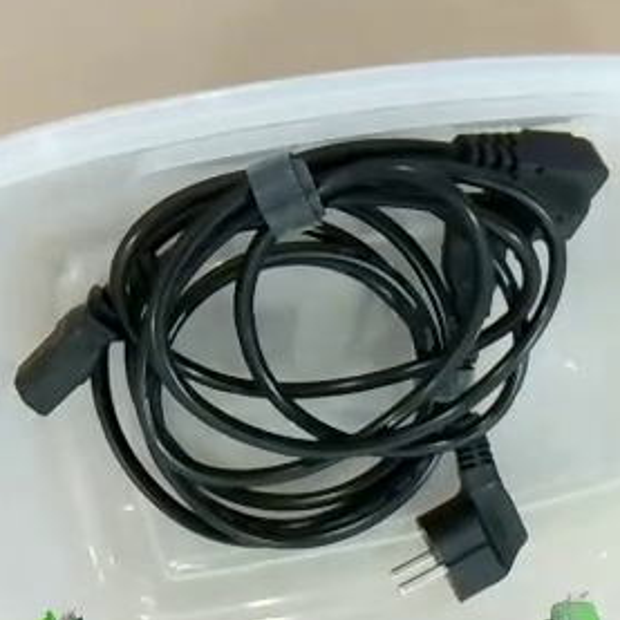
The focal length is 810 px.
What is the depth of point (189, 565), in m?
0.309
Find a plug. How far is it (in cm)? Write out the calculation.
Location: (477, 536)
Edges: (433, 509), (515, 557)
Size in pixels = sqrt((515 - 433)^2 + (557 - 509)^2) = 95 px
Real size ≈ 3.5 cm
Distance = focal length * real size / size in pixels = 810 * 3.5 / 95 = 29.8 cm
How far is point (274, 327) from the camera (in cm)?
29.3
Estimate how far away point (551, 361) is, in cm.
32.1
